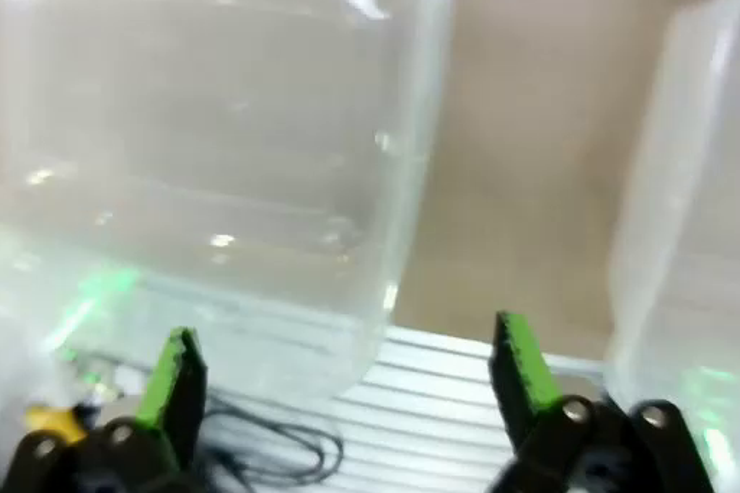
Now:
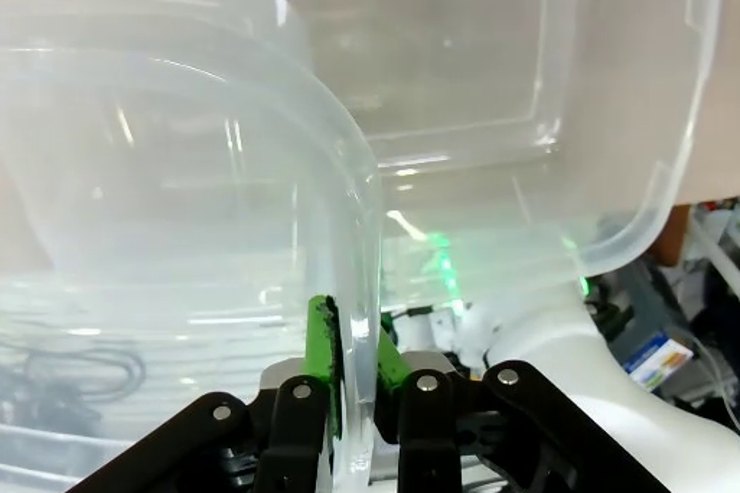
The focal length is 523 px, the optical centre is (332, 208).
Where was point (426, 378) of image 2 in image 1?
on the gripper
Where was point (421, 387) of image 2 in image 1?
on the gripper
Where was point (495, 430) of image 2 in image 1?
on the gripper
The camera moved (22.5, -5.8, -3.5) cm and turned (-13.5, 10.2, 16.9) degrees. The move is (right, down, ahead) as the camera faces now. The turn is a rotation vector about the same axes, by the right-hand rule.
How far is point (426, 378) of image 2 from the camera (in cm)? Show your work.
Same point in image 1: it moves with the camera, so can't triangulate
Estimated depth ≈ 10.9 cm
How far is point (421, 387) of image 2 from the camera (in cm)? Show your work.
Same point in image 1: it moves with the camera, so can't triangulate
Estimated depth ≈ 10.6 cm
